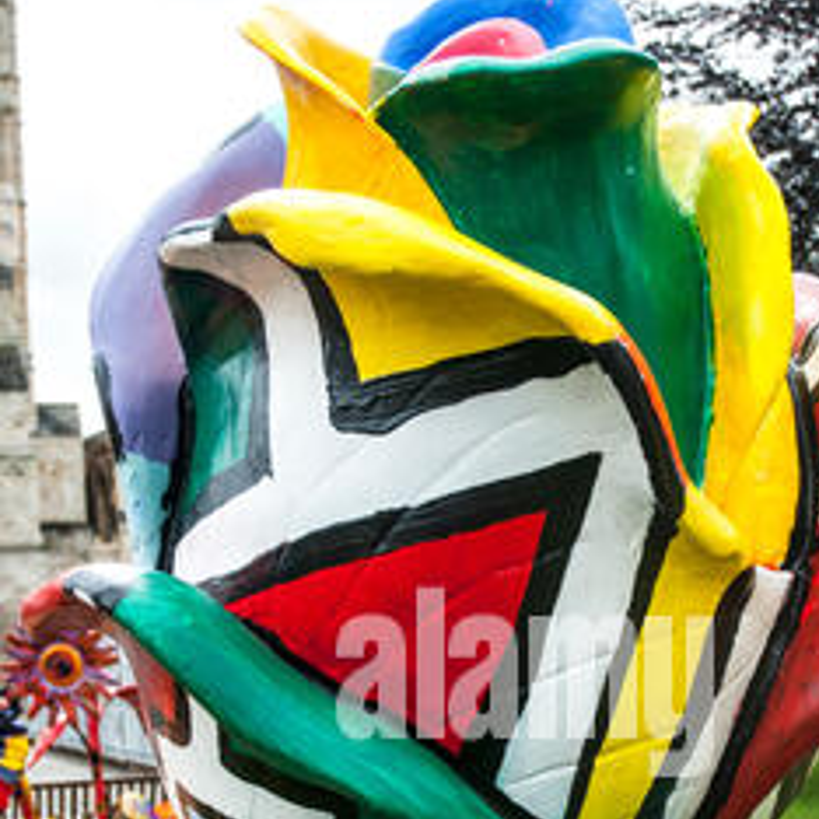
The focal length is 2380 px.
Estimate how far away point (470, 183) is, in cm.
222.2
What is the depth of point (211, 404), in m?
2.298
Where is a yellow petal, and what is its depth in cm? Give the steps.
Location: (743, 316)
Edges: (715, 106), (771, 561)
Size in pixels = √((771 - 715)² + (561 - 106)²) = 458 px
Real size ≈ 44.0 cm
Distance from the camera = focal length × real size / size in pixels = 2380 × 44.0 / 458 = 228.6 cm
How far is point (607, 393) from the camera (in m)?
2.162
